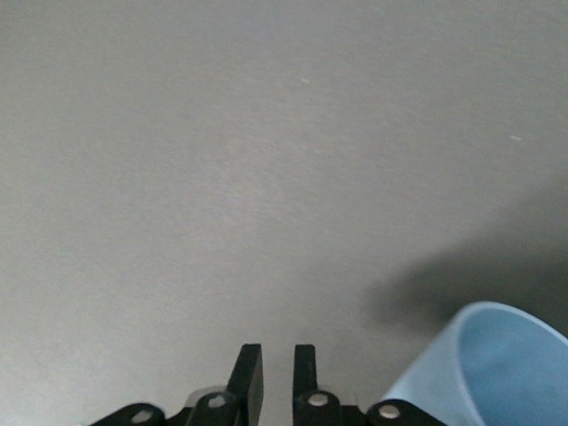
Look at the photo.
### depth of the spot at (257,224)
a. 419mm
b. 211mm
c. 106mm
b.

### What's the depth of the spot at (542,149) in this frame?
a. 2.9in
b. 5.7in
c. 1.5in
b.

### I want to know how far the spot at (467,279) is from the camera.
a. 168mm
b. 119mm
a.

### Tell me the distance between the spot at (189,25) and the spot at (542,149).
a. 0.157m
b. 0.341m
a.

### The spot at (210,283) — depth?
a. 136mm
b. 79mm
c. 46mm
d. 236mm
d.

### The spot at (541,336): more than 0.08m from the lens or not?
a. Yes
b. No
a.

